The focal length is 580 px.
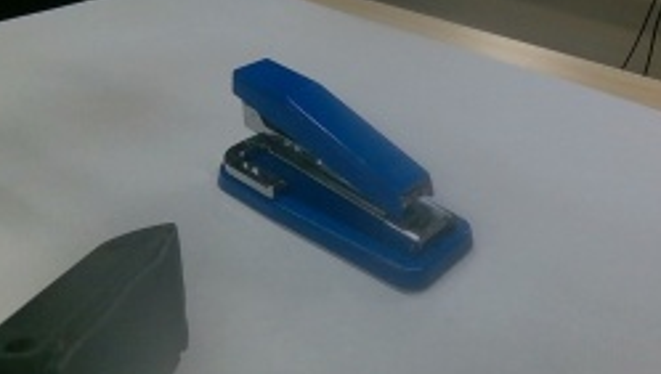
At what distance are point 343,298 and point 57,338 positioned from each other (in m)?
0.180

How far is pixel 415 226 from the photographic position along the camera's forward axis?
9.67 inches

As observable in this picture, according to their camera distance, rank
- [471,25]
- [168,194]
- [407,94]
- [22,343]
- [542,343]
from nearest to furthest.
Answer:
[22,343], [542,343], [168,194], [407,94], [471,25]

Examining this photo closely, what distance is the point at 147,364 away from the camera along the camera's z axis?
8.1 centimetres

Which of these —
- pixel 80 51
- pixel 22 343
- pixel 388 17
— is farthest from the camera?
pixel 388 17

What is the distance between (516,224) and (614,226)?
48 mm

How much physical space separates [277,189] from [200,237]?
1.66 inches

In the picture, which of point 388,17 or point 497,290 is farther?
point 388,17

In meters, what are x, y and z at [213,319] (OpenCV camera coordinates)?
(-0.046, 0.053, 0.232)

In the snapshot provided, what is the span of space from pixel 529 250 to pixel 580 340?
0.054m

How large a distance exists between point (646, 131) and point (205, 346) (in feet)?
0.949

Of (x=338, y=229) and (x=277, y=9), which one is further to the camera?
(x=277, y=9)

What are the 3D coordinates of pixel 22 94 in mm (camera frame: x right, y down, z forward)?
(-205, -62, 406)

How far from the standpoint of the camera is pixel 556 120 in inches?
14.08

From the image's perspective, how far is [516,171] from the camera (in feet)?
1.023

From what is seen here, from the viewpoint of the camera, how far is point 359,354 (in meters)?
0.214

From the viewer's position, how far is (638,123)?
353 mm

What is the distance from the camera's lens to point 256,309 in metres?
0.235

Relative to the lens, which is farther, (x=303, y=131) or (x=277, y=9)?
(x=277, y=9)

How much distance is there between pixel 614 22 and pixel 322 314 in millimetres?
1393

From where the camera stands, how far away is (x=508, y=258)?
254 millimetres

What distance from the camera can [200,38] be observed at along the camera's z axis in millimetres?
486

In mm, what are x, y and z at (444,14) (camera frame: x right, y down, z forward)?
(323, -482, 1613)
